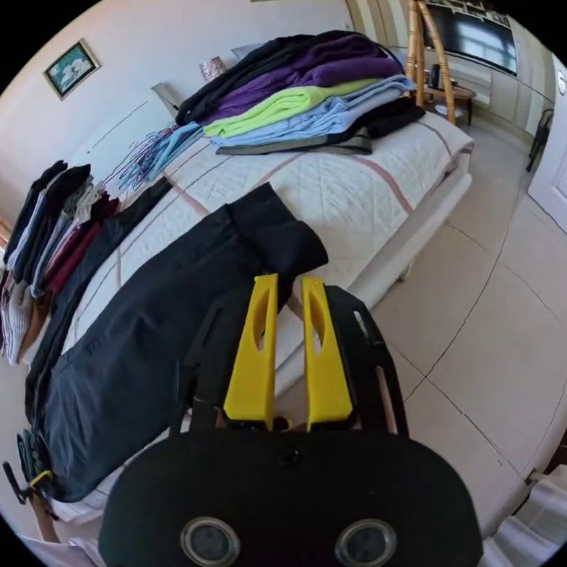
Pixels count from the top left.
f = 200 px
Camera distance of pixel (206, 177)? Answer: 35.8 centimetres.
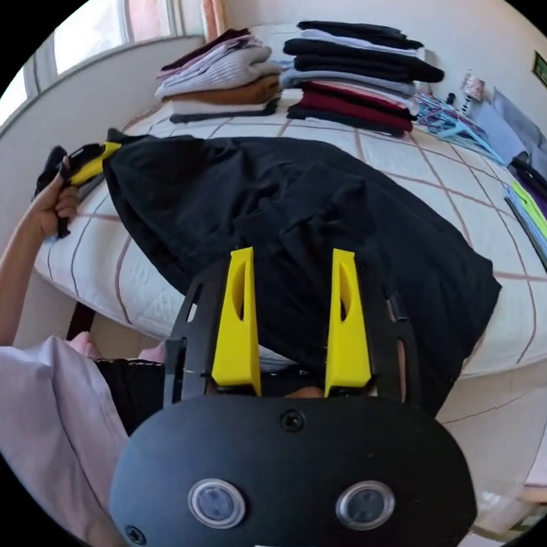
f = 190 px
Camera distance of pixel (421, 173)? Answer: 30.5 centimetres.
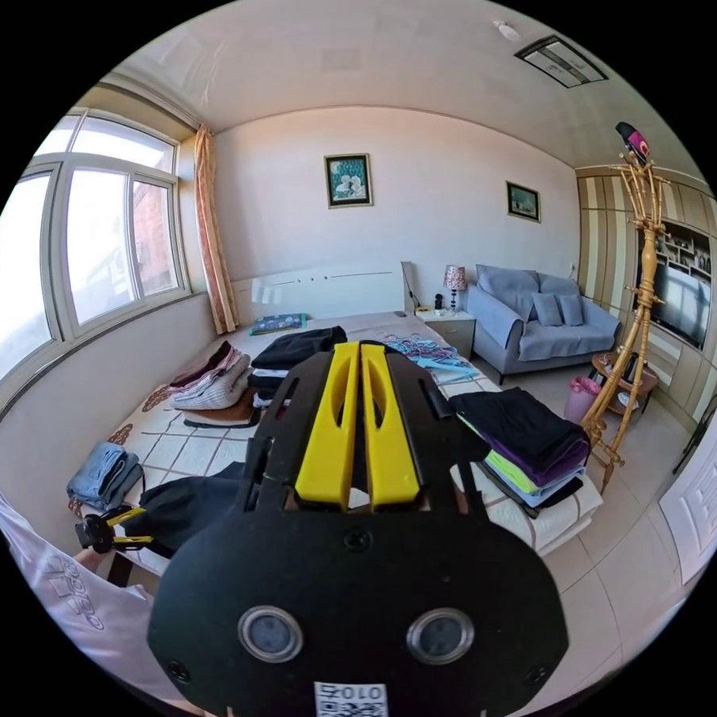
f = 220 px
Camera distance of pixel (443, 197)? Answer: 191.4 centimetres.
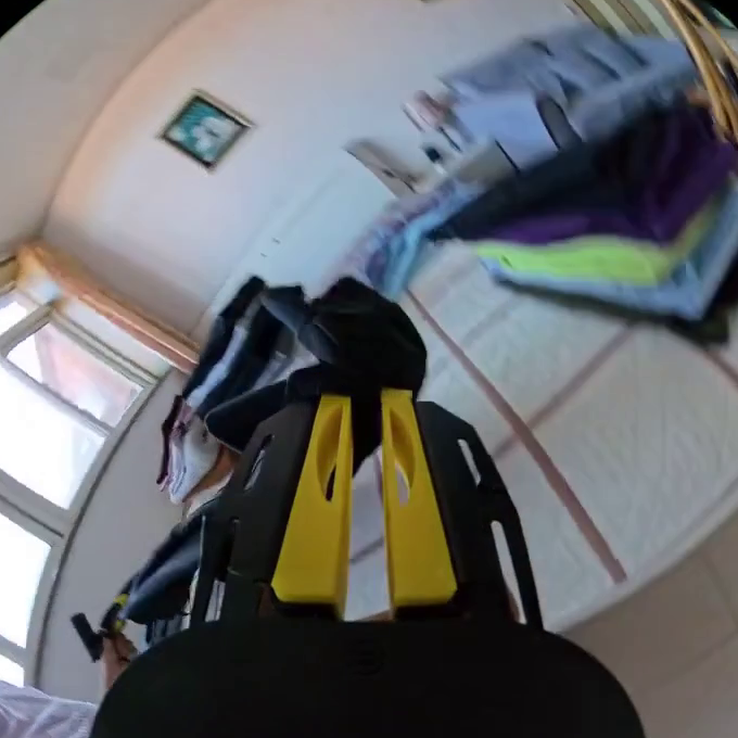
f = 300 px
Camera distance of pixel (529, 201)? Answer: 25.2 centimetres.
